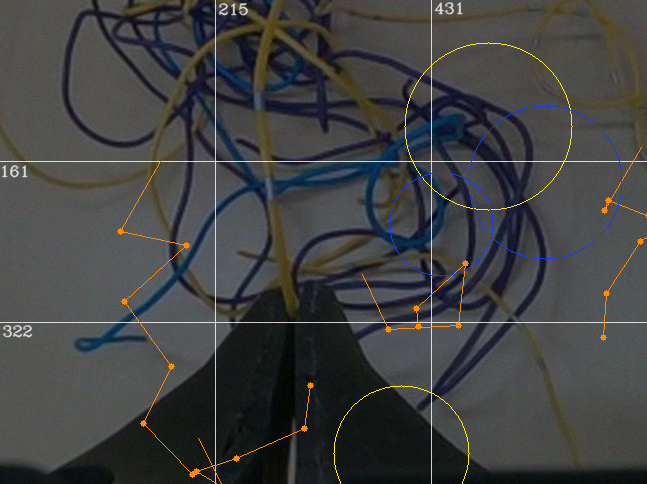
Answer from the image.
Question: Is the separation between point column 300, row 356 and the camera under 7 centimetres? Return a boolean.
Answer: false

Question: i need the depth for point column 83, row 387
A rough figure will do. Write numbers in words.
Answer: thirty-one centimetres

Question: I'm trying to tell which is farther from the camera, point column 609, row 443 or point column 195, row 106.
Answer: point column 195, row 106

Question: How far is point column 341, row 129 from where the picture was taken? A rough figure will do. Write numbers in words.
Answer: twenty-nine centimetres

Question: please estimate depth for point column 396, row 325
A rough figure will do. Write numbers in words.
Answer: twenty-seven centimetres

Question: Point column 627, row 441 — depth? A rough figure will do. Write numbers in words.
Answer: twenty-four centimetres

